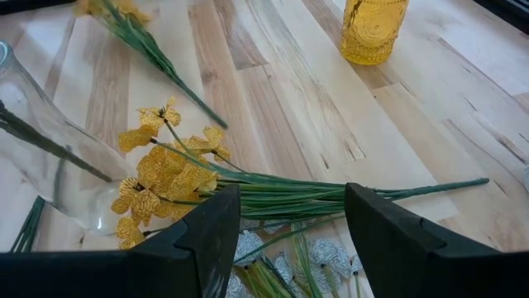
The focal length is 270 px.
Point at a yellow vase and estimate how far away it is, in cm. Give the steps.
Position in the image: (374, 16)
Opposite edges: (342, 27), (396, 33)
Apparent size = √((396 − 342)² + (33 − 27)²) = 54 px
Physical size ≈ 6.1 cm
Depth = focal length × physical size ÷ apparent size = 270 × 6.1 ÷ 54 = 30.5 cm
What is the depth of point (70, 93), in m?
0.34
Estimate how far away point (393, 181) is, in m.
0.23
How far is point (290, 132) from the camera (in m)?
0.27
